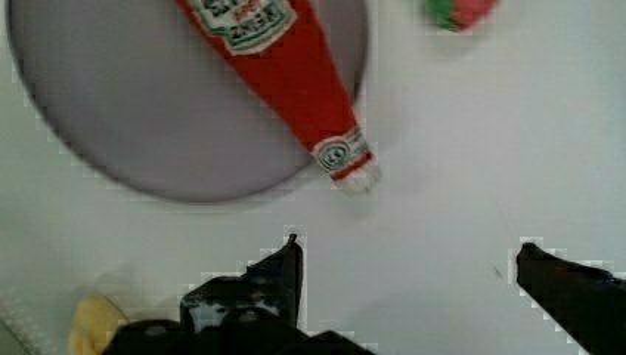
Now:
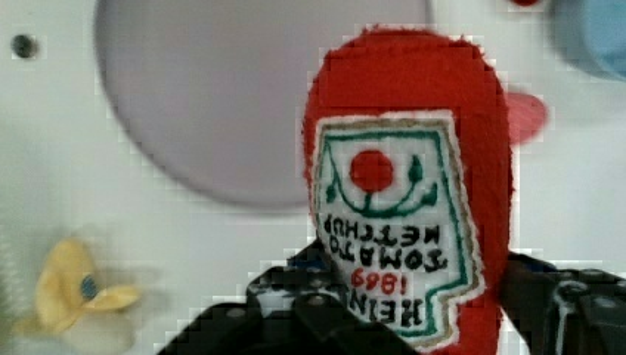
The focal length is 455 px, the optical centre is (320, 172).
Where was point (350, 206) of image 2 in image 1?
moved
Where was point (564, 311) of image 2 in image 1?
on the gripper
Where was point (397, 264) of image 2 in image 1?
moved
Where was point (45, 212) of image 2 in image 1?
out of view
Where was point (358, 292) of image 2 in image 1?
moved
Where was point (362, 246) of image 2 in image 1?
moved
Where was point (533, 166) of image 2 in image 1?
[569, 167]
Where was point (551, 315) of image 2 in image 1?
on the gripper
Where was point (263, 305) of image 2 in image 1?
on the gripper
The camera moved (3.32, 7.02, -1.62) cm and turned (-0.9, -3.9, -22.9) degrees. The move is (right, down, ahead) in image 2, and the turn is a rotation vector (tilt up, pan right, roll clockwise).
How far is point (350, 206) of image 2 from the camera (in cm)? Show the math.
In image 1: it moved, so can't triangulate
Depth ≈ 12.7 cm
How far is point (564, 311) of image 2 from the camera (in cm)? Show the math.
In image 1: it moves with the camera, so can't triangulate
Depth ≈ 11.6 cm
